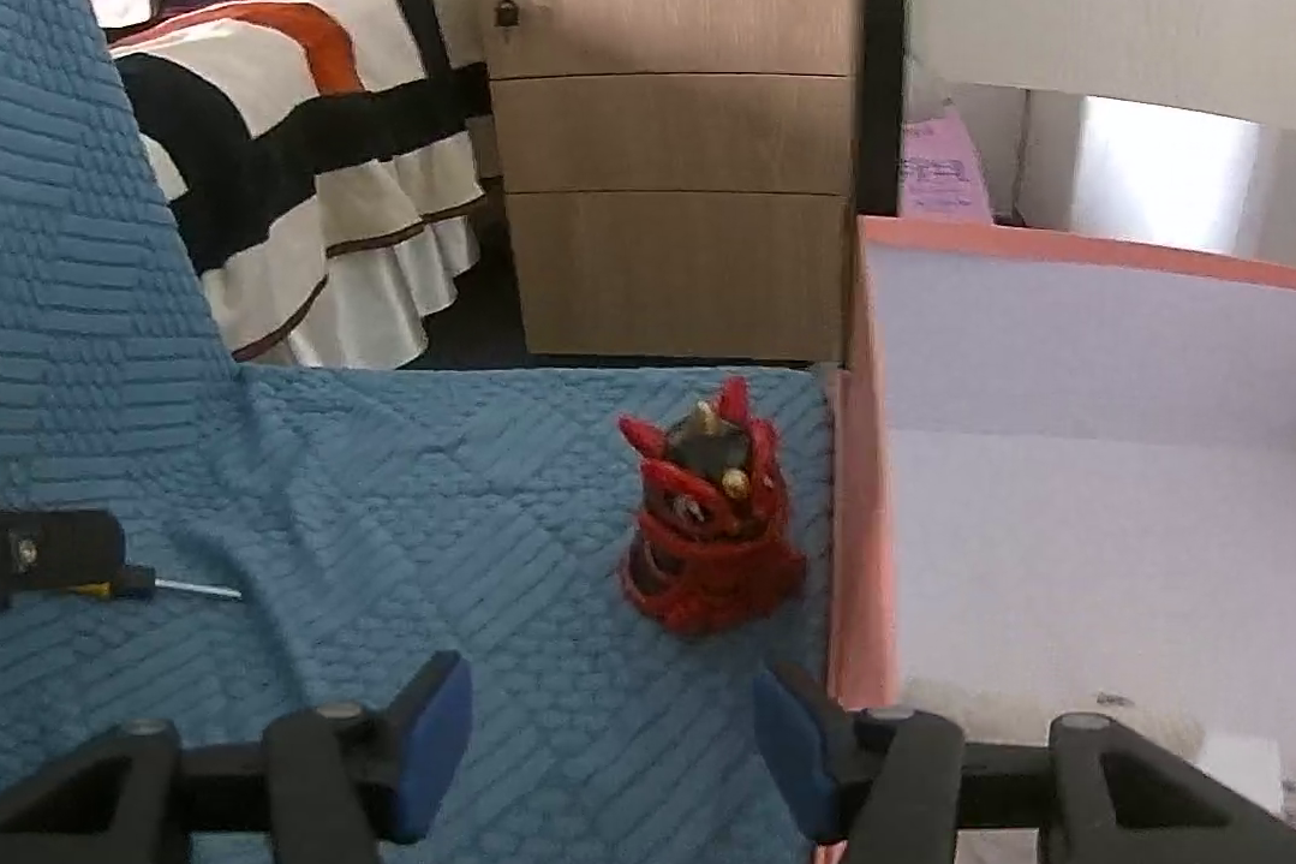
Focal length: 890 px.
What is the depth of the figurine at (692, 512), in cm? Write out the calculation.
True span ~ 5.8 cm
Edge pixels: (636, 525), (788, 491)
Apparent span = sqrt((788 - 636)**2 + (525 - 491)**2) = 156 px
Depth = focal length * true span / apparent span = 890 * 5.8 / 156 = 33.1 cm
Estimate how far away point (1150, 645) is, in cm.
32.3
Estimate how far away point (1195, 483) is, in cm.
39.4
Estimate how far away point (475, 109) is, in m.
1.02
